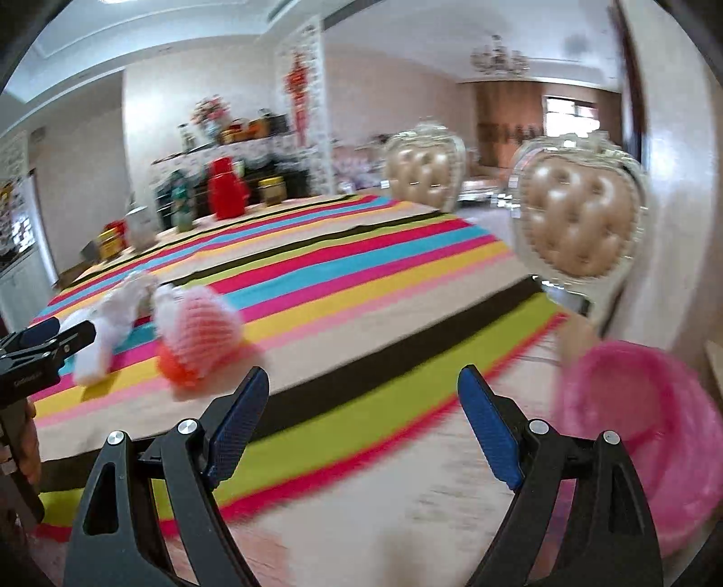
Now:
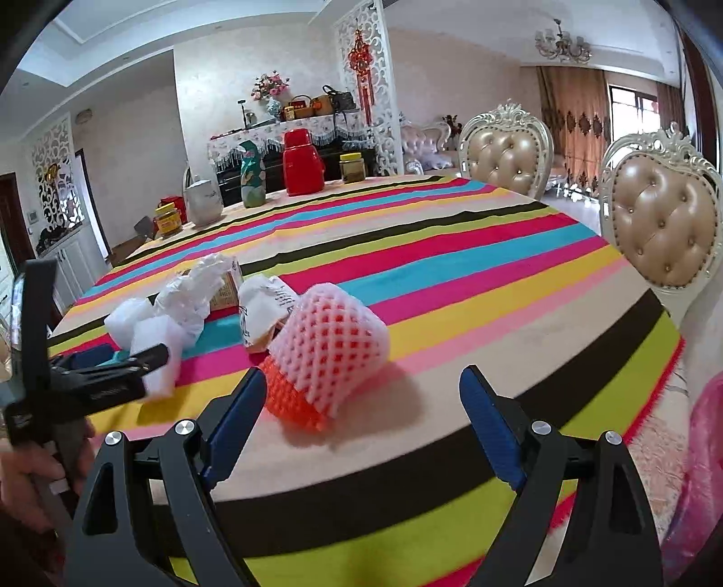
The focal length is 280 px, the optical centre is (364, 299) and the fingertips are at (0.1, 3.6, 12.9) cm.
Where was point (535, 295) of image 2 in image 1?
[391, 288]
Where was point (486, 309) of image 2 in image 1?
[340, 302]
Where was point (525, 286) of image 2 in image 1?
[385, 282]
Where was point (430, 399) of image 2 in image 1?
[275, 366]
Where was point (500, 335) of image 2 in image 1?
[345, 321]
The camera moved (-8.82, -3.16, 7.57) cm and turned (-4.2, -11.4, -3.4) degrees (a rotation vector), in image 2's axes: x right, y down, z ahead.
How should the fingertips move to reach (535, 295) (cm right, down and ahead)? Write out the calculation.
In image 1: (391, 288)
Lens distortion: too large to triangulate
Depth: about 28.5 cm
Right of the camera: about 20.0 cm
Down from the camera: about -0.5 cm
Offset = (right, down, depth) - fingertips = (20.0, -0.5, 28.5) - (0.1, 3.6, 12.9) = (19.9, -4.1, 15.6) cm
If I closed now, would that point be between the fingertips? no
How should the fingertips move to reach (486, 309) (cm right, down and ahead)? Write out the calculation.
In image 1: (340, 302)
Lens distortion: too large to triangulate
Depth: about 27.5 cm
Right of the camera: about 12.9 cm
Down from the camera: about 1.1 cm
Offset = (right, down, depth) - fingertips = (12.9, 1.1, 27.5) - (0.1, 3.6, 12.9) = (12.8, -2.5, 14.6) cm
If I closed now, would that point be between the fingertips? no
